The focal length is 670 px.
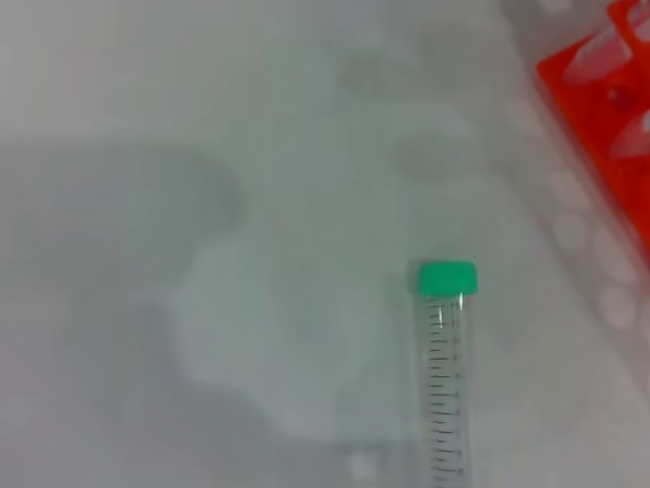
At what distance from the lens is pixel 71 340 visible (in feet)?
0.742

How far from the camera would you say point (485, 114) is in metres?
0.291

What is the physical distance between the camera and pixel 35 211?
231 mm

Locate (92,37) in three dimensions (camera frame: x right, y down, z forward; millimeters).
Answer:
(-86, -76, 249)

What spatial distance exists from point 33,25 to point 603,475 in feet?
0.915

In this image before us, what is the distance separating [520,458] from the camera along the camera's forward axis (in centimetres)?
26.3

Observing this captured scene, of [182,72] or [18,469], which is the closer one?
[18,469]

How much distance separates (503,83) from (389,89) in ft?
0.182

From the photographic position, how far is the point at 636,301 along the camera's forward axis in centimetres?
29.3

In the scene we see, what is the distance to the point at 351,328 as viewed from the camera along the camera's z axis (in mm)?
254

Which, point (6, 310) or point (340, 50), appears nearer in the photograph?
point (6, 310)

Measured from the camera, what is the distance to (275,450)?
237 millimetres

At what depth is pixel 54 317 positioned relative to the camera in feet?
0.741

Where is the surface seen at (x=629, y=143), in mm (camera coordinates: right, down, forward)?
(124, -41, 274)

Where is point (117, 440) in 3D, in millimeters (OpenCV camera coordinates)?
(-69, 65, 224)

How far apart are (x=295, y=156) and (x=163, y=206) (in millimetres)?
55

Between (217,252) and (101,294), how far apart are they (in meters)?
0.042

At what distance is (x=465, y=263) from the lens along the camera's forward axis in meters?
0.260

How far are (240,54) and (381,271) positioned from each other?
10.2cm

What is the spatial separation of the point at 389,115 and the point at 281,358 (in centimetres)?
10.9
